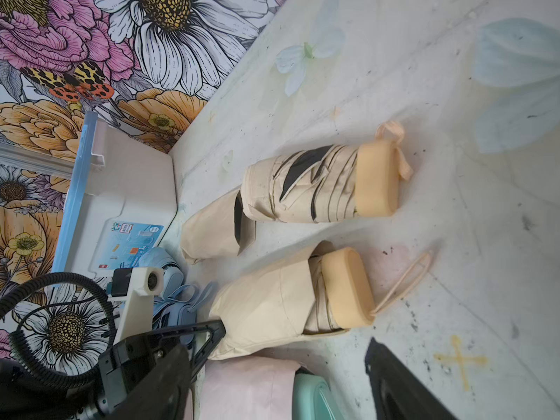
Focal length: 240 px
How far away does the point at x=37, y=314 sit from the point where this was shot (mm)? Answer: 613
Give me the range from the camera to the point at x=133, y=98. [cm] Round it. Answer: 55
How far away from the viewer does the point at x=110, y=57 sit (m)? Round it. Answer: 0.46
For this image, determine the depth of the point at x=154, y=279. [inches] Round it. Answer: 12
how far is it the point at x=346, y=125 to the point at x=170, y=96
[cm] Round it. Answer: 47
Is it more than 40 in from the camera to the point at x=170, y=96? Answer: no
